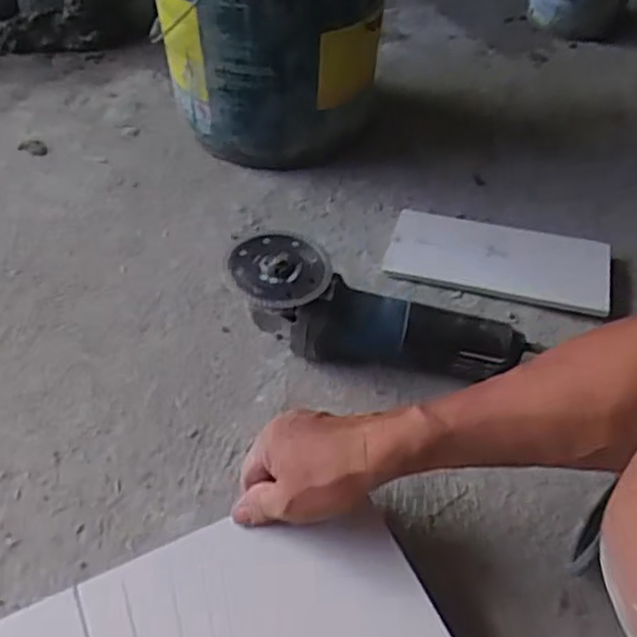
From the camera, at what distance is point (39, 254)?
2.529ft

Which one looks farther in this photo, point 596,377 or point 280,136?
point 280,136

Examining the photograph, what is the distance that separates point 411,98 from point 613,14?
440 mm

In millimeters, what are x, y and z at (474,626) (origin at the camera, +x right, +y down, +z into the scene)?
(117, 229, 542)

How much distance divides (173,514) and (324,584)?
0.146 meters

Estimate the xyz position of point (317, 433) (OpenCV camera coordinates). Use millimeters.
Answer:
(0, 80, 504)

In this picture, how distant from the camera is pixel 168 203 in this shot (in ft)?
2.671

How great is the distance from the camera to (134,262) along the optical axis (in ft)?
2.523

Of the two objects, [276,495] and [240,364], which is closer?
[276,495]

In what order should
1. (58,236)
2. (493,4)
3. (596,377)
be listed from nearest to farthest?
(596,377) → (58,236) → (493,4)

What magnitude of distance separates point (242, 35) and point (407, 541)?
529mm

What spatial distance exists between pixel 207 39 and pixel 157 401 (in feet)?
1.262

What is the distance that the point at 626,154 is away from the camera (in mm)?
938

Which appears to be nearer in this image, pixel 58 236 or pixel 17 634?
pixel 17 634

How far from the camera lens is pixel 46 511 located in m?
0.586

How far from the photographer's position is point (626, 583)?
0.860ft

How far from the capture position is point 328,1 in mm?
720

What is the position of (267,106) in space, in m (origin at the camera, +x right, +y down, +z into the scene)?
(-0.059, -0.246, 0.812)

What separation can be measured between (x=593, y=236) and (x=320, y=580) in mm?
505

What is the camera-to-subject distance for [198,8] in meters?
0.718

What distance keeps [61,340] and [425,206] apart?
0.430 meters

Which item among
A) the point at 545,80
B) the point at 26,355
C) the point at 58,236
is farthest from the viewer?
the point at 545,80

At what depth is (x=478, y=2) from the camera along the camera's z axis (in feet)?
3.969
